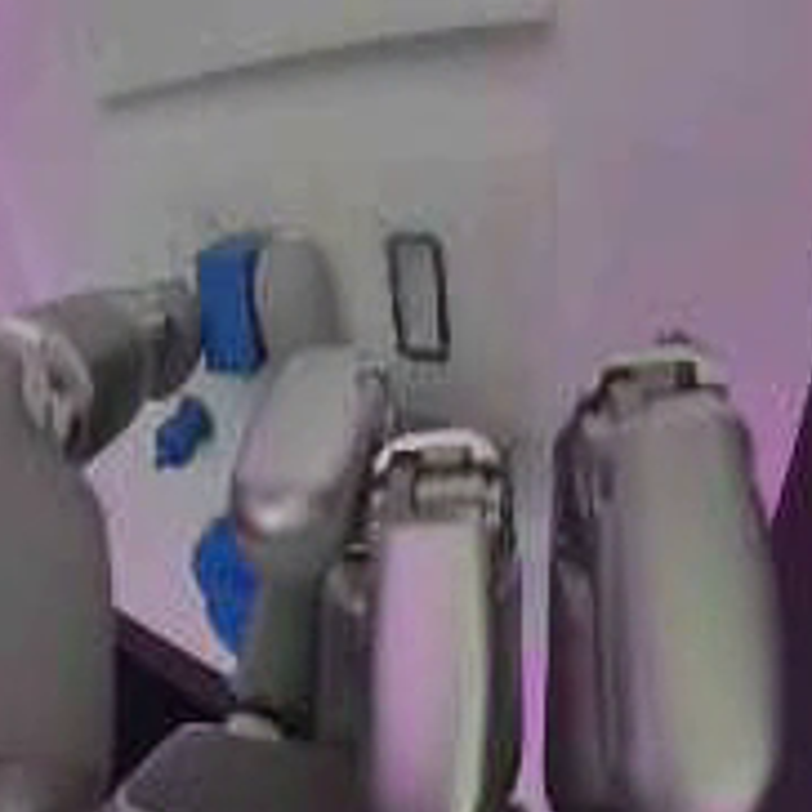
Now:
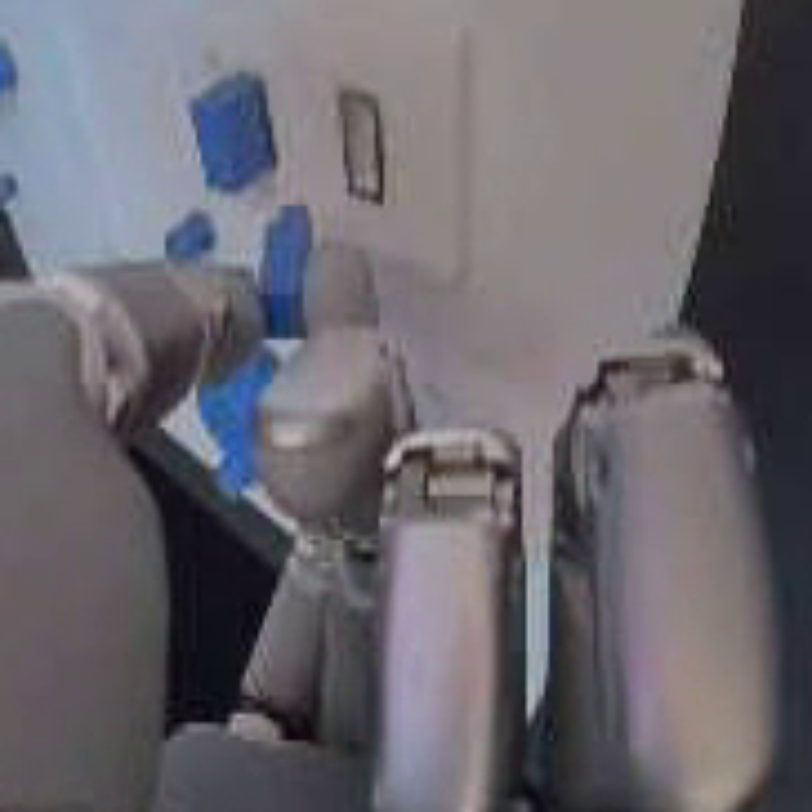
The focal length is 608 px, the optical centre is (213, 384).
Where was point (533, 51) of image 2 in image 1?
[627, 149]
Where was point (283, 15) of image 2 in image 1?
[304, 155]
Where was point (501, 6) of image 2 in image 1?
[588, 102]
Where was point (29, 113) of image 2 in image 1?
out of view
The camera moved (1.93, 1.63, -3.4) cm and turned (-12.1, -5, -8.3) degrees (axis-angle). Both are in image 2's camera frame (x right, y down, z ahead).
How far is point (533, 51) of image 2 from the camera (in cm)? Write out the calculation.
Match in image 1: (627, 149)
Lens distortion: too large to triangulate
Depth by eye: about 10.9 cm
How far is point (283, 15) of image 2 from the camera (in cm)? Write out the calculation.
Match in image 1: (304, 155)
Lens distortion: too large to triangulate
Depth by eye: about 14.7 cm
